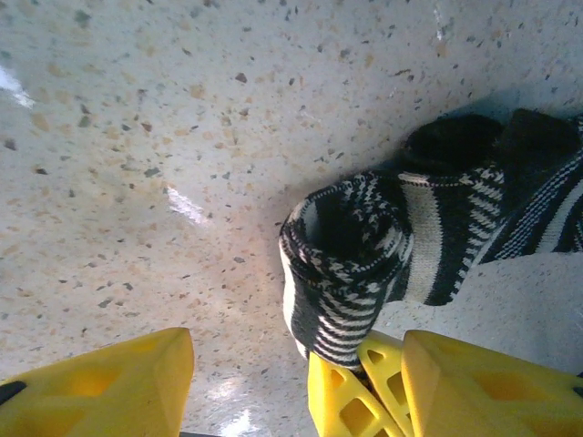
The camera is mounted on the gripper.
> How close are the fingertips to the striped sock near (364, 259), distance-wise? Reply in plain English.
The distance from the fingertips to the striped sock near (364, 259) is 3.0 cm.
